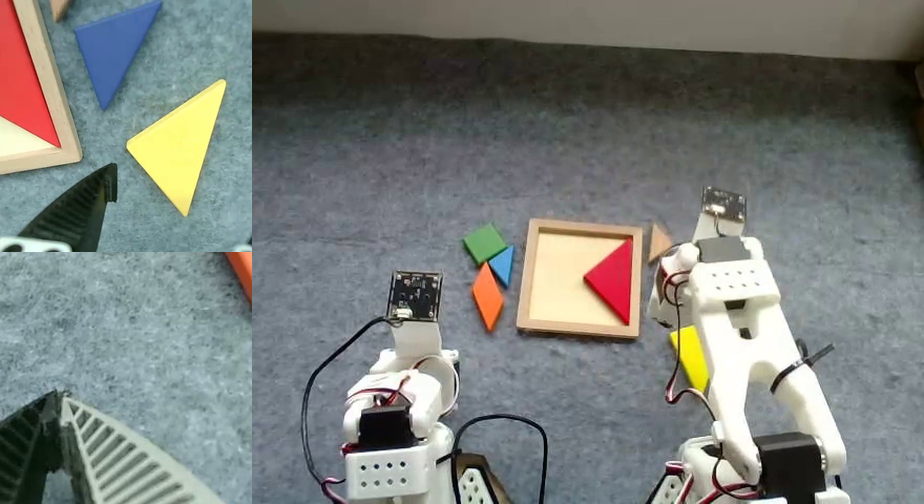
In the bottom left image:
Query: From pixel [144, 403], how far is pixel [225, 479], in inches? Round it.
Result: 1 in.
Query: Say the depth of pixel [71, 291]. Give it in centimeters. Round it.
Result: 13 cm.
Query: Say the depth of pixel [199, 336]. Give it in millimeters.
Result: 135 mm.
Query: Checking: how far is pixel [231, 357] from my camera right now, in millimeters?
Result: 135 mm.
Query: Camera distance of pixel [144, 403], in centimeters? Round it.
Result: 13 cm.
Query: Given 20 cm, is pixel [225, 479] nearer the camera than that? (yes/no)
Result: Yes.
